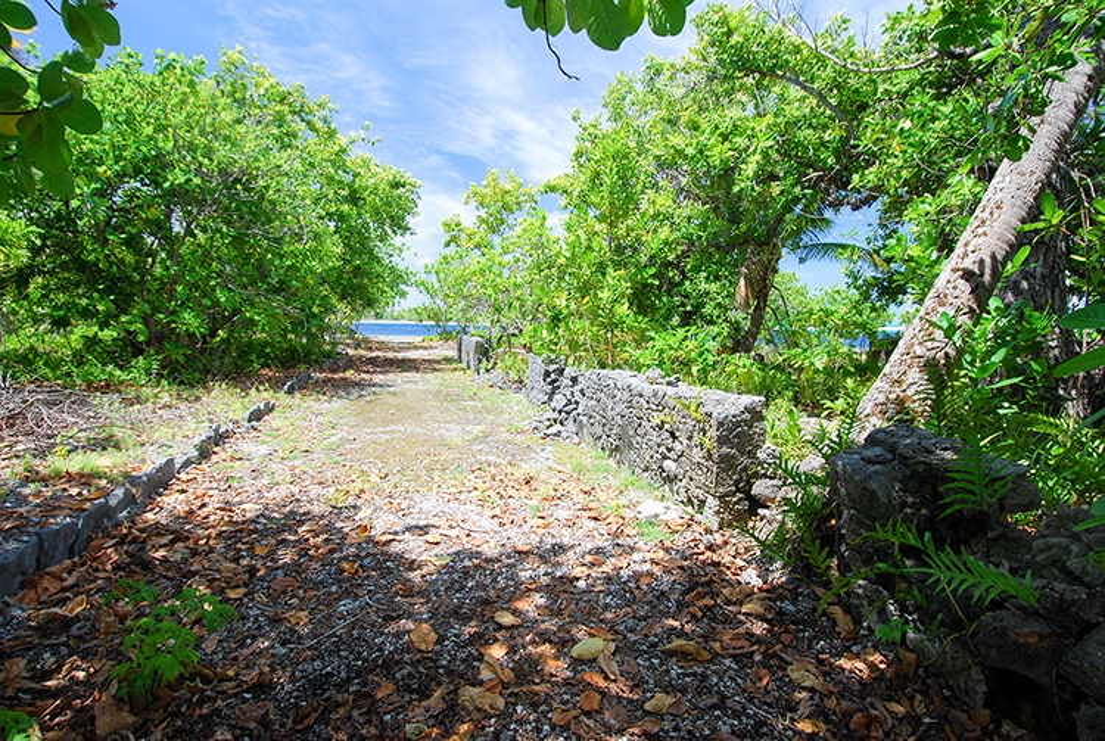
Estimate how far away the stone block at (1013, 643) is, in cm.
196.8
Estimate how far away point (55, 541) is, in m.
3.159
